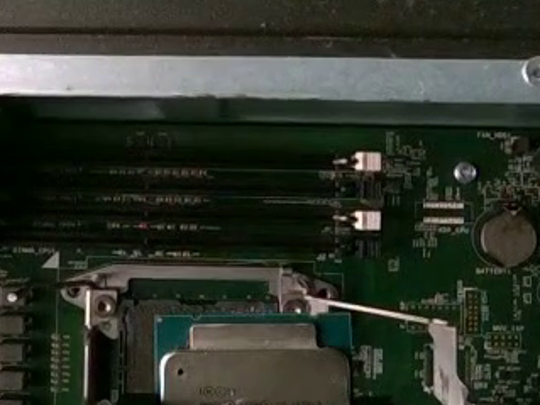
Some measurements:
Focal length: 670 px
So how far is the spot at (151, 149) from the spot at (342, 138) (meters)? Tell me briefly.
Answer: Somewhere around 0.072 m.
So how far away from us is the spot at (44, 158) in this picture (meters)? Answer in a sentence.
Answer: It's roughly 0.248 m from the lens.
Quick one: depth of the spot at (374, 90) (meters)? Tell me briefly.
Answer: About 0.106 m from the camera.
